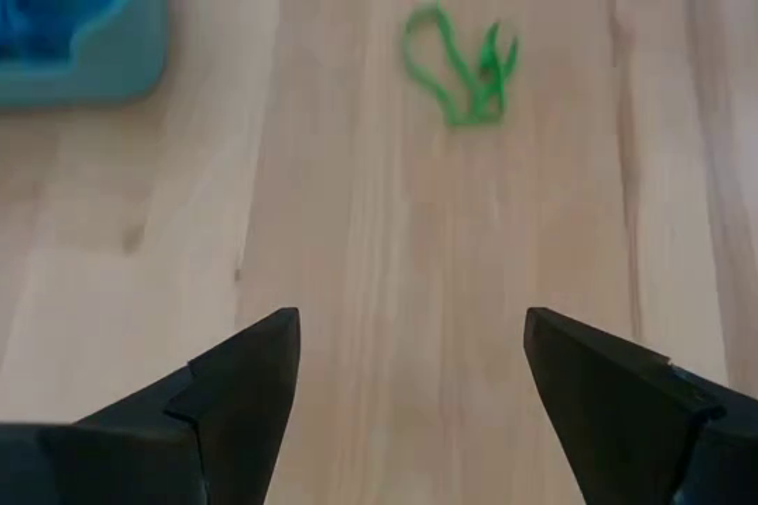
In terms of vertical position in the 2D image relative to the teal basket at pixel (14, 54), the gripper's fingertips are further down.
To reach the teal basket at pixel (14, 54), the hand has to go left.
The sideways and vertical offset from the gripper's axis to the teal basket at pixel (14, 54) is 6 inches left and 3 inches up.
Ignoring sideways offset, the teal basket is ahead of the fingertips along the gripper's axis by 4 inches.
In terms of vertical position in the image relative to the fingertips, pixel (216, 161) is further up.
